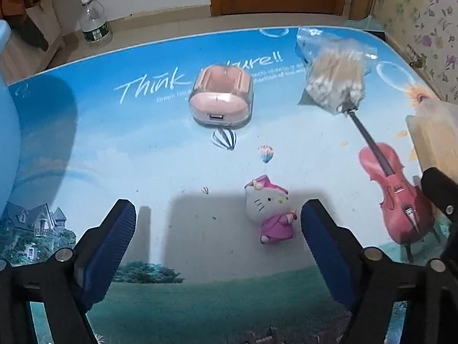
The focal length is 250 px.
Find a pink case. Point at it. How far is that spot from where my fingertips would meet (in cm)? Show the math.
Where the fingertips would meet: at (217, 200), depth ≈ 13.1 cm
Pink case: at (222, 95), depth ≈ 15.9 cm
Forward = object depth − fingertip depth = 15.9 − 13.1 = 2.8 cm
Right of the fingertips ≈ 0.3 cm
Down from the fingertips ≈ -6.0 cm
Distance = √(forward² + right² + down²) = √(2.8² + 0.3² + (-6.0)²) = 6.6 cm
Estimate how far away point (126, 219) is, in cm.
9.8
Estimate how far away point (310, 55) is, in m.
0.21
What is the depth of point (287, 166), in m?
0.15
